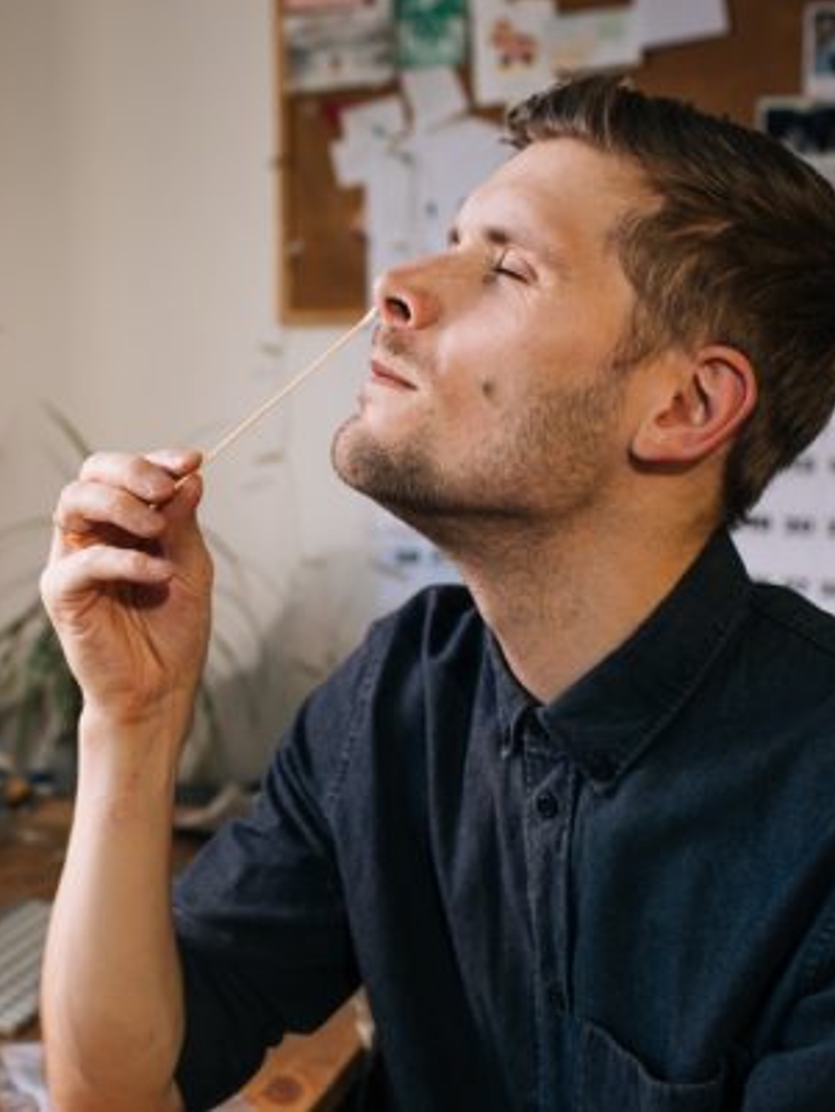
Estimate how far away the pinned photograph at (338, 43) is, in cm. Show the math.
Edge pixels: (282, 49), (395, 49)
Physical span ≈ 15.1 cm
Apparent span = 395 − 282 = 113 px
Focal length ≈ 1490 px
Depth = focal length × physical span / apparent span = 1490 × 15.1 / 113 = 199.1 cm
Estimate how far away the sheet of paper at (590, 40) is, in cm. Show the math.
Edge pixels: (550, 51), (639, 40)
Physical span ≈ 11.1 cm
Apparent span = √((639 − 550)² + (51 − 40)²) = 90 px
Depth = focal length × physical span / apparent span = 1490 × 11.1 / 90 = 183.8 cm
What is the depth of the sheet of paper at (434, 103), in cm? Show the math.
Edge pixels: (405, 104), (465, 87)
Physical span ≈ 8.1 cm
Apparent span = √((465 − 405)² + (104 − 87)²) = 62 px
Depth = focal length × physical span / apparent span = 1490 × 8.1 / 62 = 194.7 cm
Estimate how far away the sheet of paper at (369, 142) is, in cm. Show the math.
Edge pixels: (400, 97), (335, 178)
Physical span ≈ 13.8 cm
Apparent span = √((400 − 335)² + (178 − 97)²) = 104 px
Depth = focal length × physical span / apparent span = 1490 × 13.8 / 104 = 197.7 cm
